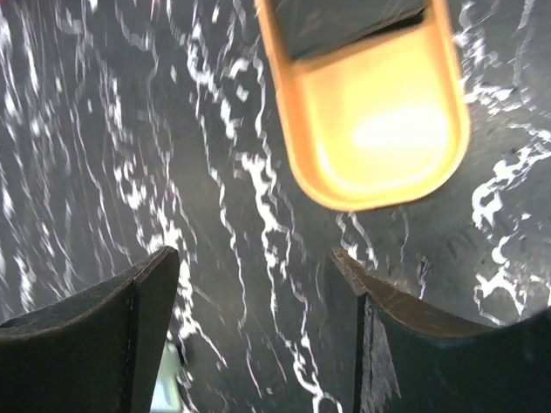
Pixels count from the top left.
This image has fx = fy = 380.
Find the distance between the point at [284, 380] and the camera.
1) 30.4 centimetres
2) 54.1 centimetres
1
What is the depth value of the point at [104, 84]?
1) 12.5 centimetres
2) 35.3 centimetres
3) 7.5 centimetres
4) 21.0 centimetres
2
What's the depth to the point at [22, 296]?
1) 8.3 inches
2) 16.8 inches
2
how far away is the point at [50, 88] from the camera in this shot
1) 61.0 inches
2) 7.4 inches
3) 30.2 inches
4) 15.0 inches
4
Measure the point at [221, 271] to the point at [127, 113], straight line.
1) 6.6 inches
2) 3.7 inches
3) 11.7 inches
1
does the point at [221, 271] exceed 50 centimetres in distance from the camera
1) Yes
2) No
2
